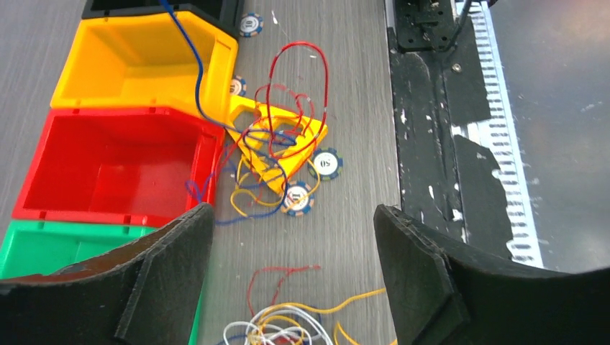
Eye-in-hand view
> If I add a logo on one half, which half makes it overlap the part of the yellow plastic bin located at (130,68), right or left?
left
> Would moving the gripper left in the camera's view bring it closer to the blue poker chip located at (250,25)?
yes
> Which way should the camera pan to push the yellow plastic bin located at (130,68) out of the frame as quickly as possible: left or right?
right
